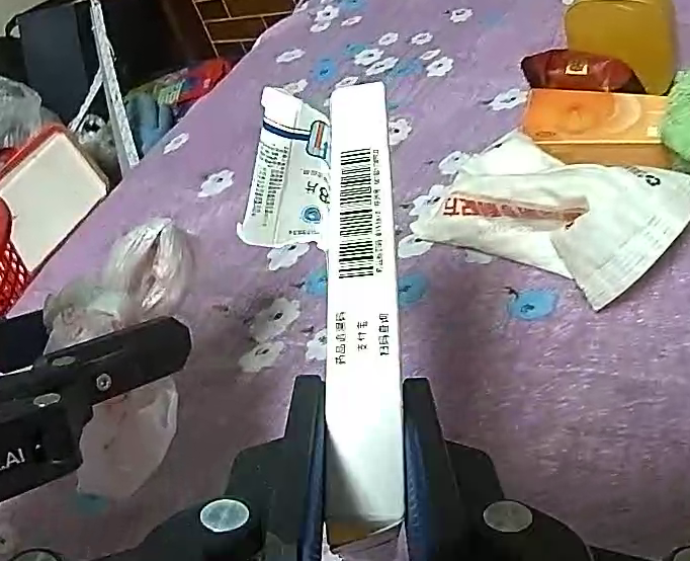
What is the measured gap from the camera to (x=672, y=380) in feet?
0.653

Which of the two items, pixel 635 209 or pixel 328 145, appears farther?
pixel 635 209

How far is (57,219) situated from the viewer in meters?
0.901

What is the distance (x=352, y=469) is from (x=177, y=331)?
10.9cm

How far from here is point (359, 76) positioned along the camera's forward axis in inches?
18.03

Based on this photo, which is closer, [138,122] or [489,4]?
[489,4]

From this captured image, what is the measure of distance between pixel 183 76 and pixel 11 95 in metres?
0.364

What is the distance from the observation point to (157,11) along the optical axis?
4.182ft

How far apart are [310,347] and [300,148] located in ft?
0.413

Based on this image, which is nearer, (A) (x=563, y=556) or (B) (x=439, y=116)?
(A) (x=563, y=556)

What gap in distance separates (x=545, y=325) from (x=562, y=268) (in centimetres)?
2.9

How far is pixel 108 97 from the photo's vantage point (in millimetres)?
1052

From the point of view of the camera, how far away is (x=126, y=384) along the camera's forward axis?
18.1 cm

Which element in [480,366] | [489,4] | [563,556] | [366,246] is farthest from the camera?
[489,4]

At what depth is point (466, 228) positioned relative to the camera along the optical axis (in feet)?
0.901

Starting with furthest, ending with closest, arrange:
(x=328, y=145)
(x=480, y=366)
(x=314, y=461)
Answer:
(x=480, y=366)
(x=328, y=145)
(x=314, y=461)

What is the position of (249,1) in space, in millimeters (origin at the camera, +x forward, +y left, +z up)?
(1150, 195, 557)

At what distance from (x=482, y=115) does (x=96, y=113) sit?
0.901 m

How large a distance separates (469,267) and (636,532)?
142mm

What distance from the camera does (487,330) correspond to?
0.246 m

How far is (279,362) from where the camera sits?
271 millimetres

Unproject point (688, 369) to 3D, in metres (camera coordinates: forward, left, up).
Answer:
(0.199, -0.124, -0.034)

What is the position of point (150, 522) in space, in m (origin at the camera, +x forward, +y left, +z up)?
(0.227, 0.077, -0.097)
